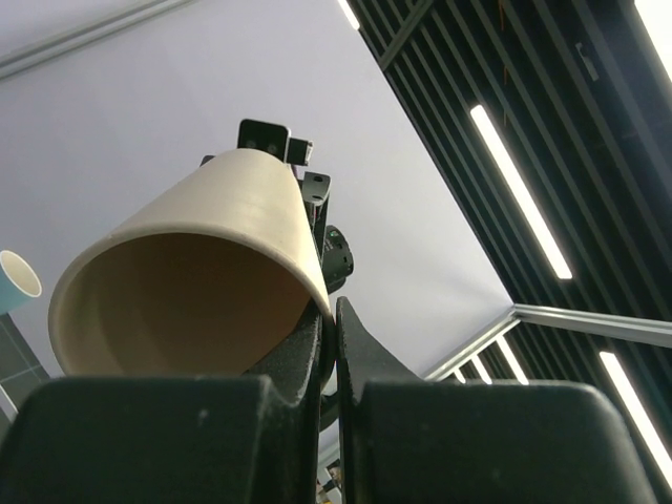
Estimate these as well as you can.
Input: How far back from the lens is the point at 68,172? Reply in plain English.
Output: The depth of the point at 68,172 is 0.82 meters.
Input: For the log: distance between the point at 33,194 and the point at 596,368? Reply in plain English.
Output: The point at 33,194 and the point at 596,368 are 2.93 meters apart.
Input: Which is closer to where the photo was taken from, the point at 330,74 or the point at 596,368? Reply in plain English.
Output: Comparing the point at 330,74 and the point at 596,368, the smaller distance from the camera belongs to the point at 330,74.
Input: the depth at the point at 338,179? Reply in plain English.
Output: The point at 338,179 is at a depth of 0.95 meters.
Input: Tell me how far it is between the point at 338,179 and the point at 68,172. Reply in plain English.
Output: Between the point at 338,179 and the point at 68,172, the distance is 0.56 meters.
